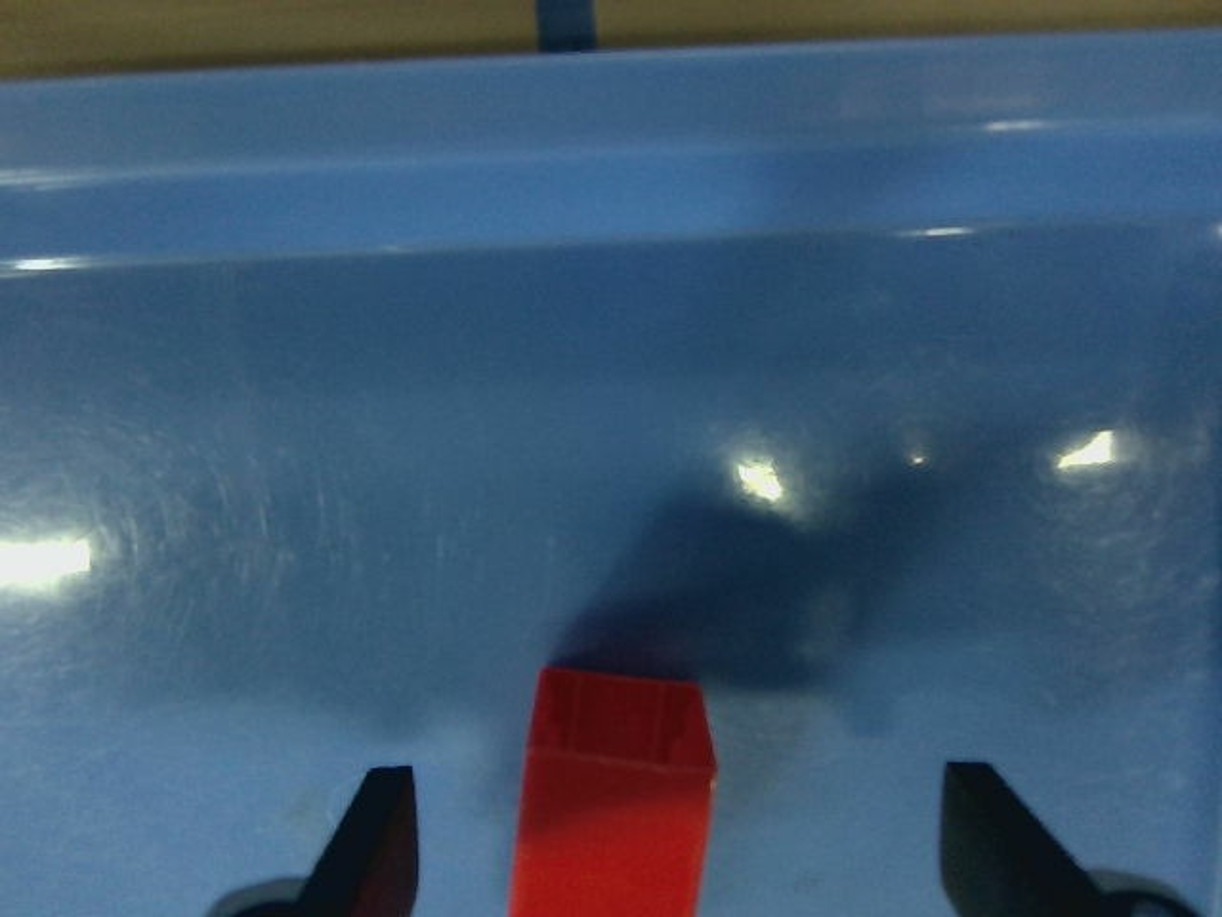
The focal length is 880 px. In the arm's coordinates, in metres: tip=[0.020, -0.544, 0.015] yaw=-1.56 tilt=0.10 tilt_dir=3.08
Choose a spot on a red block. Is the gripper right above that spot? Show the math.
Red block: at (621, 768)
Where the gripper would land: (684, 779)
Error right in the image ≈ -0.011 m
Error up in the image ≈ 0.011 m
Image right, in the arm's axes = (cos(yaw), sin(yaw)) = (cos(-1.56), sin(-1.56)) = (0.011, -1.000)
Image up, in the arm's axes = (-sin(yaw), cos(yaw)) = (1.000, 0.011)
Move = error right × image right + error up × image up = -0.011 × (0.011, -1.000) + 0.011 × (1.000, 0.011) = (0.011, 0.011) m
New position = tip + move = (0.020, -0.544) + (0.011, 0.011) = (0.031, -0.533) m
Distance to move = √(0.011² + 0.011²) = 0.016 m
Lined up (within 0.02 m)? 0.016 < 0.02, so yes
